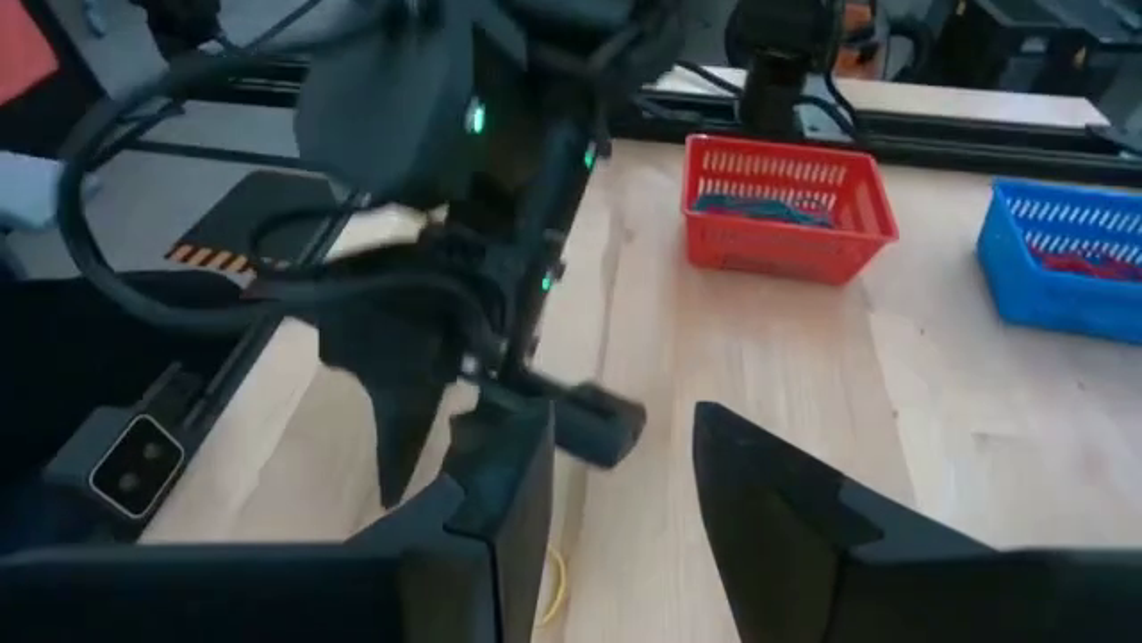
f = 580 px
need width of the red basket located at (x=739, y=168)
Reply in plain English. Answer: I'd estimate 16.1 cm.
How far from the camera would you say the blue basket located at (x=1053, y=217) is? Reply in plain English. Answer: Maybe 45.5 cm.
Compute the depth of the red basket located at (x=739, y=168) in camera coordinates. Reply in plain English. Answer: The red basket located at (x=739, y=168) sits about 49.1 cm away.
